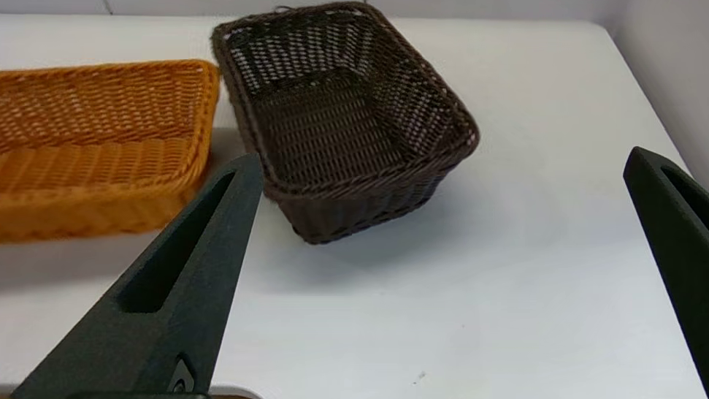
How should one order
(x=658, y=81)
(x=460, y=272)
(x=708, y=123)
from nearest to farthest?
(x=460, y=272) → (x=708, y=123) → (x=658, y=81)

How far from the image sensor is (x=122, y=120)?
54.8 cm

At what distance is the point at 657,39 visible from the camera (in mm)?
624

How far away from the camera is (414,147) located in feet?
1.66

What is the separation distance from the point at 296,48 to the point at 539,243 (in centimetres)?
37.6

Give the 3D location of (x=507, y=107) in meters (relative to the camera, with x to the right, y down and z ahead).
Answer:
(0.196, -0.118, 0.580)

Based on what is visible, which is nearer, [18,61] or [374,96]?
[374,96]

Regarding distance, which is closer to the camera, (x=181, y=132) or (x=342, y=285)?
(x=342, y=285)

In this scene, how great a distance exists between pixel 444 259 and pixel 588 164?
215mm

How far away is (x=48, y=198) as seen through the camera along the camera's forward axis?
39.0 centimetres

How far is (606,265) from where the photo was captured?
407mm

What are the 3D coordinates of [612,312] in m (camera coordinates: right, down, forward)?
(0.215, 0.094, 0.375)

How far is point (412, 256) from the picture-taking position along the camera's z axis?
42.9 cm

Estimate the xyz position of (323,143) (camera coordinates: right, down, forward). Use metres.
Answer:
(-0.034, -0.064, 0.541)

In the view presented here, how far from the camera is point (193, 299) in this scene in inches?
3.41

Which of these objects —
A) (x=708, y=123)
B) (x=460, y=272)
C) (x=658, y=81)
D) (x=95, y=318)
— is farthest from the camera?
(x=658, y=81)

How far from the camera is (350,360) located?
1.198ft

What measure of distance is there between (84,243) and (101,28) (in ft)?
1.53

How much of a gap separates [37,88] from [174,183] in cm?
24.1

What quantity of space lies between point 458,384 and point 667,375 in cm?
15.8

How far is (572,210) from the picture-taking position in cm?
45.4

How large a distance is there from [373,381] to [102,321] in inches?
11.87

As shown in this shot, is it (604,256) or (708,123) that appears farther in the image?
(708,123)
